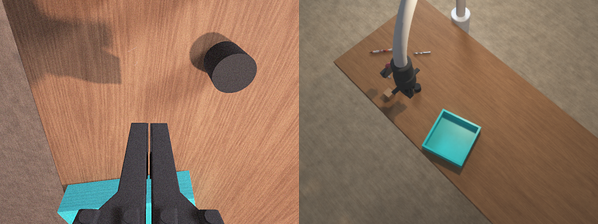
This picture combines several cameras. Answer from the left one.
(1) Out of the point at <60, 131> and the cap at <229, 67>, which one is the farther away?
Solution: The point at <60, 131>.
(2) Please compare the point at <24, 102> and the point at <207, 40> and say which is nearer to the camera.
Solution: The point at <207, 40>.
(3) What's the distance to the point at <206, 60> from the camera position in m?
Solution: Around 0.148 m.
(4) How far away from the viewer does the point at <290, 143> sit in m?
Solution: Around 0.212 m.
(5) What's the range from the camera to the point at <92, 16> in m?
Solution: Around 0.135 m.
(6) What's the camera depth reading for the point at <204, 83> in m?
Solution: Around 0.167 m.
